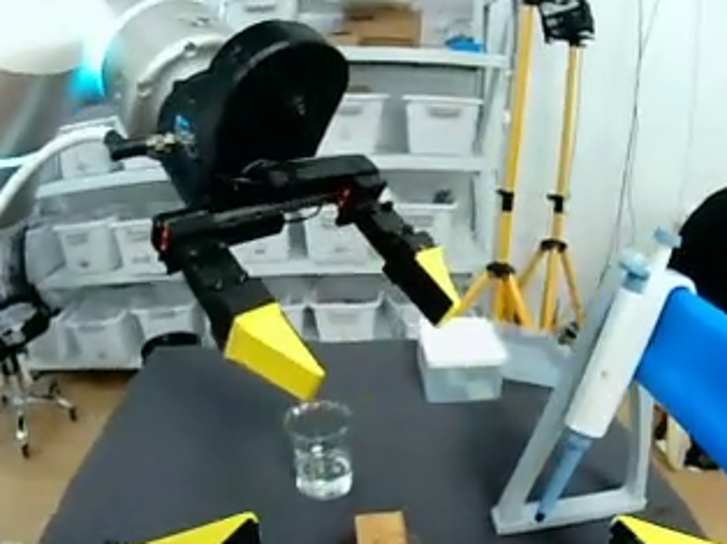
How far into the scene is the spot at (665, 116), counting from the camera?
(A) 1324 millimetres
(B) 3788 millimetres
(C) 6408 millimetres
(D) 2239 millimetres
(D) 2239 millimetres
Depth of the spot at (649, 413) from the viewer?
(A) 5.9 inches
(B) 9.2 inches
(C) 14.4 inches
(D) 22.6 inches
(C) 14.4 inches
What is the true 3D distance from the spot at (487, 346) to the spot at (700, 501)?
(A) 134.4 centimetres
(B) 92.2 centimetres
(A) 134.4 centimetres
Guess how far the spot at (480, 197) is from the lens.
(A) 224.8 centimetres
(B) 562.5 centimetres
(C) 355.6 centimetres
(A) 224.8 centimetres
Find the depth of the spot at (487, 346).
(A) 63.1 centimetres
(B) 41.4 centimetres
(A) 63.1 centimetres
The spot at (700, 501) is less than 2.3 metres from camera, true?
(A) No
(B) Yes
(B) Yes
